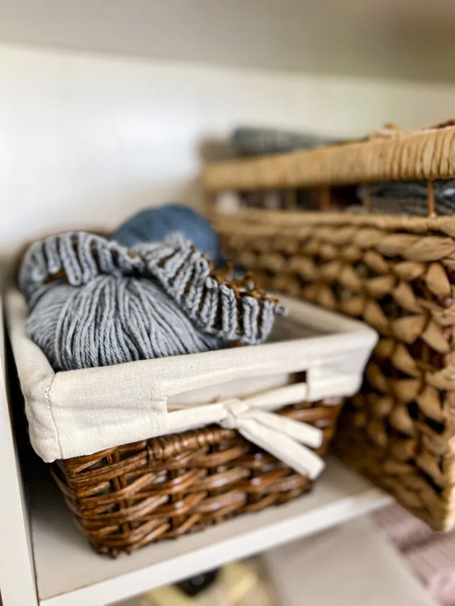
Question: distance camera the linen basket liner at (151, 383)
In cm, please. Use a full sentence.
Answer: The scene depth at the linen basket liner at (151, 383) is 50.4 centimeters.

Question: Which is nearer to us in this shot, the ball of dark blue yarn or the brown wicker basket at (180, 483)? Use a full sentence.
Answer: In the depth comparison of the ball of dark blue yarn and the brown wicker basket at (180, 483), the closer one is the brown wicker basket.

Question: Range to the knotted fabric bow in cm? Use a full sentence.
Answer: The knotted fabric bow lies at roughly 56.5 centimeters from the camera.

